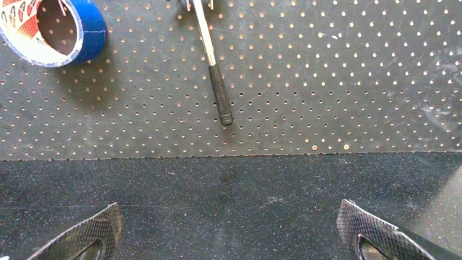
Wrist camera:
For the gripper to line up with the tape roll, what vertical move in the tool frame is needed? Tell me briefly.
3.5 centimetres up in the tool frame.
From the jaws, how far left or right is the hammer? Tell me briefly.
From here, 1.3 centimetres left.
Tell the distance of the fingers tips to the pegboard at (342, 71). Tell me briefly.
Estimated at 29.6 centimetres.
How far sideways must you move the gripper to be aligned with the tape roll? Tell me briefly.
Probably 23.0 centimetres left.
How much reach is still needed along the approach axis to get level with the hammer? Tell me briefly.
Close to 23.6 centimetres.
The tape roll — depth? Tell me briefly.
Maybe 30.3 centimetres.
